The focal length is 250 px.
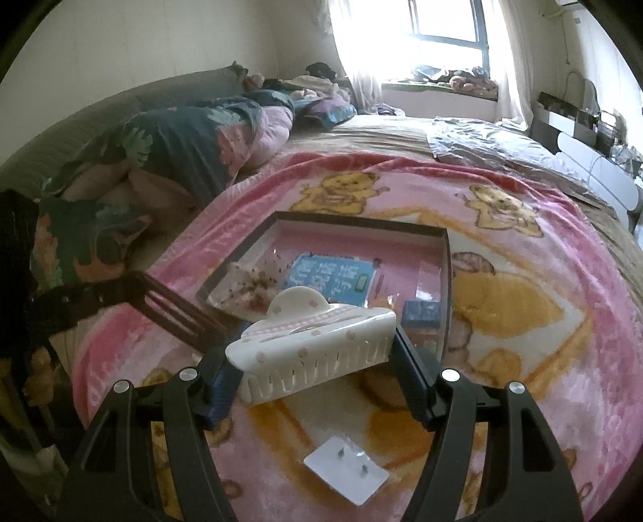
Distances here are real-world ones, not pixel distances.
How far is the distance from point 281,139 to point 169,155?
0.51 metres

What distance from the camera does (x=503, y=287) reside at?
273 millimetres

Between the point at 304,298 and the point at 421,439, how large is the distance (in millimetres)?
178

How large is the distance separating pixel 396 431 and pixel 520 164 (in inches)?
33.41

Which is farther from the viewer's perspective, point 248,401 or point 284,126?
point 284,126

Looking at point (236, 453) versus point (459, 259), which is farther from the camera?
point (459, 259)

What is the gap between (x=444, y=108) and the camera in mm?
1984

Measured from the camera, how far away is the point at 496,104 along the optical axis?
5.469 feet

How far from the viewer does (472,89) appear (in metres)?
1.69

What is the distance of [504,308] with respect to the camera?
249 mm

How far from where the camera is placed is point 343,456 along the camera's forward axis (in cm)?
15.6

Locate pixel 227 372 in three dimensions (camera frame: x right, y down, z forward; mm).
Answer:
(-33, 39, 78)

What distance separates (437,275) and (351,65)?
261.7 cm

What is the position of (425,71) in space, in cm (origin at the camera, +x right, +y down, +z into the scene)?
(118.5, -214.9, 192.6)

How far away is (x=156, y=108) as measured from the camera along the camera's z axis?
102.2 cm

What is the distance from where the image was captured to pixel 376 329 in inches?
3.92

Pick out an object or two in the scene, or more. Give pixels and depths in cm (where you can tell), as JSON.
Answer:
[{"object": "white earring card", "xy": [348, 474], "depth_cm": 13.8}, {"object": "brown comb", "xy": [177, 311]}]

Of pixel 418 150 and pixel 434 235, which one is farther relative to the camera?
pixel 418 150
